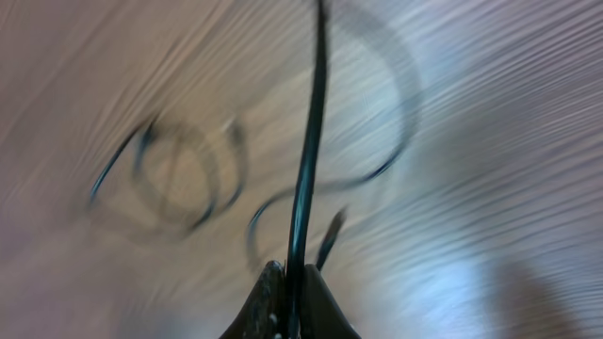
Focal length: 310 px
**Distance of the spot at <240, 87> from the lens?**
about 35 cm

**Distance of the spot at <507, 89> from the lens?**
about 25 cm

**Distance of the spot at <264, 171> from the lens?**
about 36 cm

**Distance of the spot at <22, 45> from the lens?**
about 49 cm

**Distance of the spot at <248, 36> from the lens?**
about 34 cm

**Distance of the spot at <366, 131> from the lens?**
about 31 cm

